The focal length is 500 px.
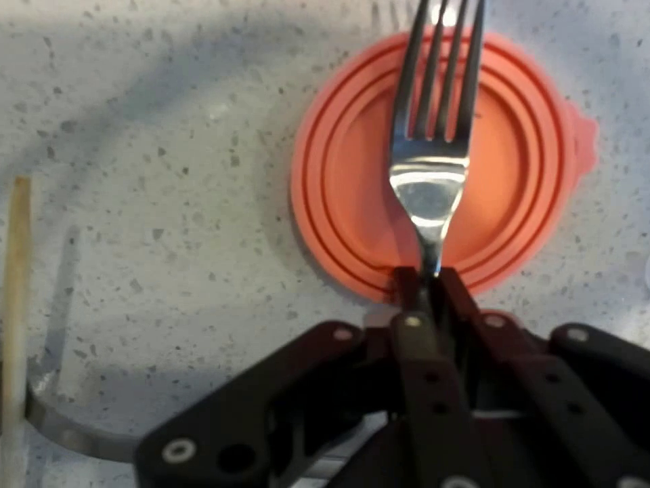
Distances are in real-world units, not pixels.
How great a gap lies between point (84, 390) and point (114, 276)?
0.049m

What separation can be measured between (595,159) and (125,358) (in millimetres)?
184

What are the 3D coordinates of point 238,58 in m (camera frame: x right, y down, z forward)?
(-0.027, -0.057, 0.155)

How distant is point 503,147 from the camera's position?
168 mm

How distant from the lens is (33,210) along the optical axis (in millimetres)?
166

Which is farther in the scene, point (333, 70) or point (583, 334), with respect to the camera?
point (333, 70)

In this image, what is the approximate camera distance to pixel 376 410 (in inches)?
4.97

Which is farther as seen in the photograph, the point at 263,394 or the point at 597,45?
the point at 597,45

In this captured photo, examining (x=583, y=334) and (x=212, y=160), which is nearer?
(x=583, y=334)

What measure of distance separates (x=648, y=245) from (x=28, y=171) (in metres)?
0.219

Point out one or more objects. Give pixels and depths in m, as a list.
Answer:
- pink lunch box lid [363,183]: 0.166 m
- wooden stick [17,292]: 0.154 m
- silver fork [430,194]: 0.159 m
- counter [167,257]: 0.174 m

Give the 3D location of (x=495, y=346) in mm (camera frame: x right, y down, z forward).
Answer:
(39, 24, 114)

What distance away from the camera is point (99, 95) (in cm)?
15.6

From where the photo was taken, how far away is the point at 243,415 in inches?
3.62

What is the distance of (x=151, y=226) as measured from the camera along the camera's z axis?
17.0 centimetres

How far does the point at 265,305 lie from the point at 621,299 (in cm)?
13.7

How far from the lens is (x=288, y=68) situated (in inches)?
6.15

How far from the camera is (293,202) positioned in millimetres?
165
